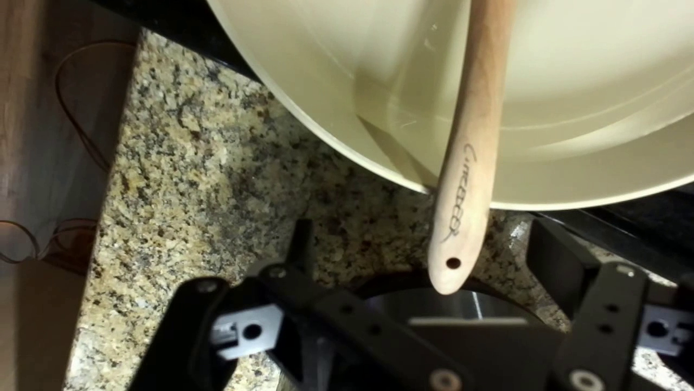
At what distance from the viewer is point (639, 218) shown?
0.821 feet

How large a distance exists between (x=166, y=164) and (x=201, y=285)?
23.7 centimetres

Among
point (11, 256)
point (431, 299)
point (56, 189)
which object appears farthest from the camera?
point (11, 256)

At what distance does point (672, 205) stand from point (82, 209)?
1.599 metres

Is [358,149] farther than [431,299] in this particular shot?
No

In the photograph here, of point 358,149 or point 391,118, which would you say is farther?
point 391,118

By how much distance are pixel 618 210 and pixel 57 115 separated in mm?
1476

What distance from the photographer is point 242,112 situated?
0.290 m

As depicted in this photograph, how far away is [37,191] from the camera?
1.365 meters

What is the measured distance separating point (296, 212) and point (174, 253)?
4.77 inches

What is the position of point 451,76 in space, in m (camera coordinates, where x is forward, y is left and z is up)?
(0.195, -0.050, 0.059)

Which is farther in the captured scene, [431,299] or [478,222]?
[431,299]

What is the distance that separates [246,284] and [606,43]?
0.194 meters

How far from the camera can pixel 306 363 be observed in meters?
0.099

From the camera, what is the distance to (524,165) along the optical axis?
0.649 feet

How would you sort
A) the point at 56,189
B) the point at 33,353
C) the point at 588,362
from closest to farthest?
the point at 588,362, the point at 33,353, the point at 56,189

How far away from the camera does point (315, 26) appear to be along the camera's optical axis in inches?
7.08

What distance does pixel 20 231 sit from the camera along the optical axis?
4.751 feet

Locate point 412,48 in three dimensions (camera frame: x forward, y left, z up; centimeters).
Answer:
(19.1, -3.0, 7.1)

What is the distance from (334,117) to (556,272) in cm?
10.7

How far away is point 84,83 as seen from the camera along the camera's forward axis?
117.8 cm

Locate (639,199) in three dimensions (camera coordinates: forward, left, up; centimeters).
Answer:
(24.5, -17.8, -0.2)

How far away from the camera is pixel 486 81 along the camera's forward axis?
0.146m
